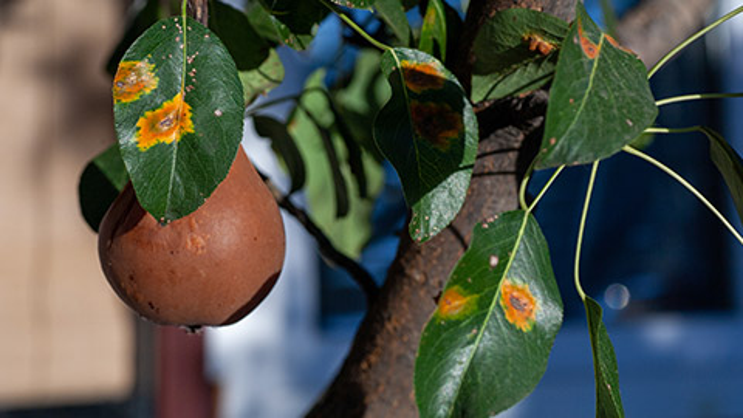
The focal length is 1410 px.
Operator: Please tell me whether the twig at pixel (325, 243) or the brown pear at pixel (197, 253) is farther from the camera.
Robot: twig
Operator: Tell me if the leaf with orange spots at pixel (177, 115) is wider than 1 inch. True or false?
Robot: True
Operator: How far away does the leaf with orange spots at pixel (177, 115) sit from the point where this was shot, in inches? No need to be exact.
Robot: 17
